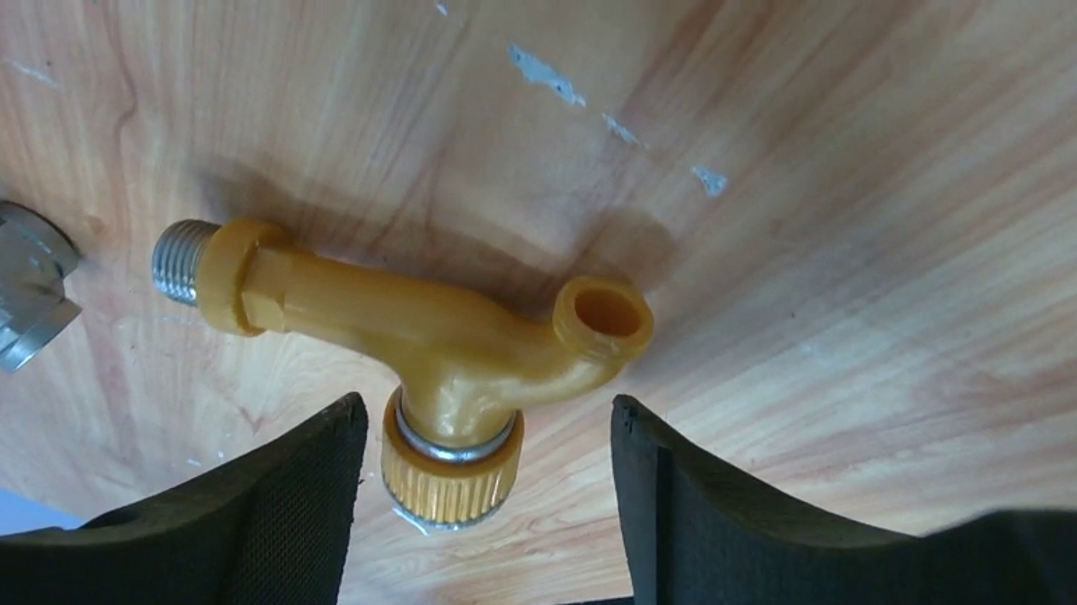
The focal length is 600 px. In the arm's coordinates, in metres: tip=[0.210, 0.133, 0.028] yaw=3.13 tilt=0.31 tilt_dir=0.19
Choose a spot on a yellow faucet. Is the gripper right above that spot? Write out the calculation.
Yellow faucet: at (484, 363)
Spot straight below the gripper: (491, 409)
Error right in the picture ≈ 0.001 m
Error up in the picture ≈ 0.026 m
Picture right, in the arm's axes = (cos(yaw), sin(yaw)) = (cos(3.13), sin(3.13)) = (-1.000, 0.012)
Picture up, in the arm's axes = (-sin(yaw), cos(yaw)) = (-0.012, -1.000)
Move = error right × picture right + error up × picture up = 0.001 × (-1.000, 0.012) + 0.026 × (-0.012, -1.000) = (-0.001, -0.026) m
New position = tip + move = (0.210, 0.133) + (-0.001, -0.026) = (0.209, 0.107) m
Length of the move = √((-0.001)² + (-0.026)²) = 0.026 m
Lined up (within 0.02 m)? 0.026 ≥ 0.02, so no
